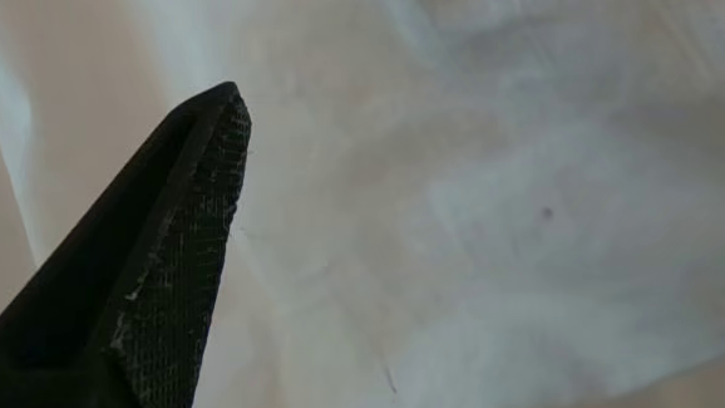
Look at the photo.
> Quick one: depth of point (314,15)? A rough figure will do. Tell me briefly.
Point (314,15) lies at roughly 18 cm from the camera.
> How far is point (389,152) from where the picture was taken? A rough figure will do. Tell me briefly.
The camera sees point (389,152) at a depth of 18 cm.
> From this vantage point, how far off is point (246,38)? A rough figure will do. Tell me briefly.
Point (246,38) has a depth from the camera of 20 cm.
> Distance from point (389,152) to point (491,57)? A rough figure will do. Tell me briefly.
A straight line from point (491,57) to point (389,152) would be 3 cm long.
> Under 6.9 cm from the camera, point (491,57)?
No
> How far are point (314,15) and point (418,58) from each other? A rough figure will do. Tell me briefly.
Between point (314,15) and point (418,58), the distance is 3 cm.
> what is distance of point (418,58) to the camera
A rough figure will do. Tell me briefly.
Point (418,58) sits 17 cm from the camera.
> Say the depth of point (306,109). A rough figure will do. Tell me briefly.
The depth of point (306,109) is 19 cm.
